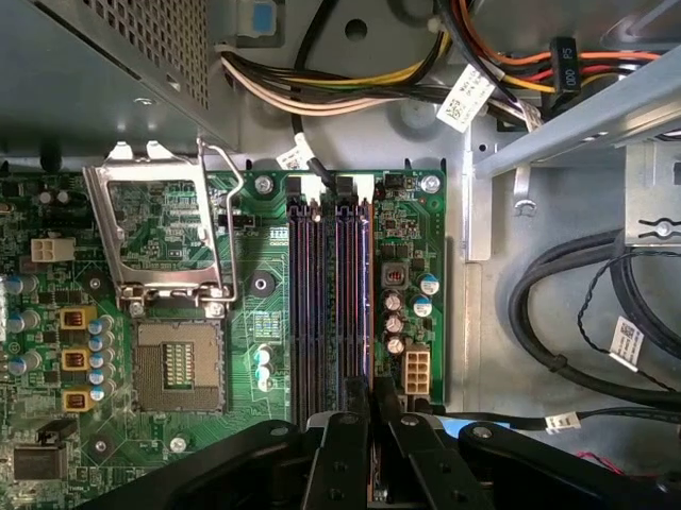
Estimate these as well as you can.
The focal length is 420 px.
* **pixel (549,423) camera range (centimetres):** 18
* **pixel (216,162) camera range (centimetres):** 19
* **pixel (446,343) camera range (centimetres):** 20
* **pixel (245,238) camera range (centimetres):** 18
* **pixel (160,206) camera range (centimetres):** 18
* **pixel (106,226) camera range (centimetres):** 17
